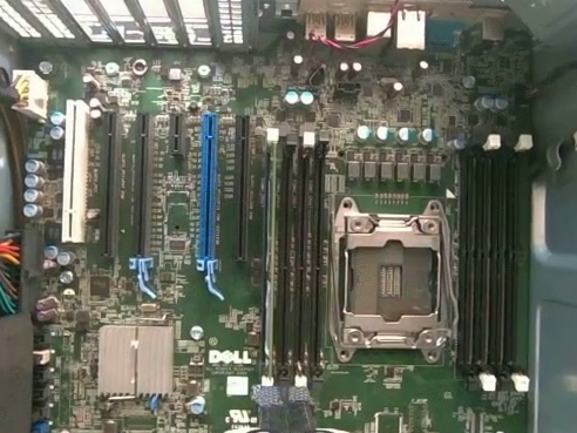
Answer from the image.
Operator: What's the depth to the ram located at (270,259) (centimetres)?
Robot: About 29 centimetres
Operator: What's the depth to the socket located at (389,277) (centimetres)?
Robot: About 30 centimetres
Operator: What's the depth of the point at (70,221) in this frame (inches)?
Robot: About 11 inches
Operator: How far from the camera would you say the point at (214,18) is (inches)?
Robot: About 10 inches
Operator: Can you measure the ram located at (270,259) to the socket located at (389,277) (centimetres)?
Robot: About 8 centimetres
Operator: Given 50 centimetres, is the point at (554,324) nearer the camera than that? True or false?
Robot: True
